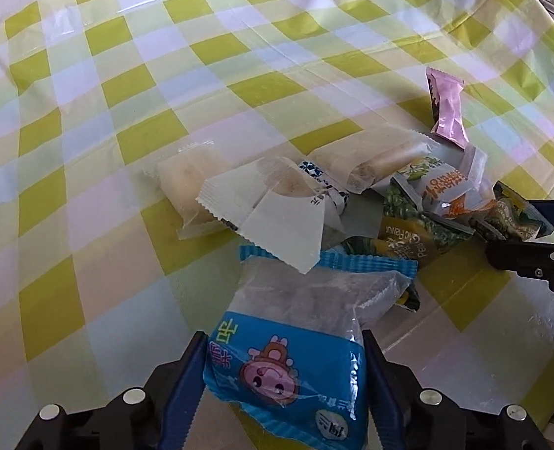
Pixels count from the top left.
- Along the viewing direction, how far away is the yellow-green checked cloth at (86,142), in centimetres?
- 24.0 cm
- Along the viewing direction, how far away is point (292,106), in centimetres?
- 24.2 cm
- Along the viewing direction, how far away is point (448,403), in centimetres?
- 6.2 cm
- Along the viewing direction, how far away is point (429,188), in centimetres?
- 14.3 cm
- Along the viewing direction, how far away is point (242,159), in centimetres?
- 20.6 cm
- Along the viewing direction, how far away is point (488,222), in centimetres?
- 14.3 cm
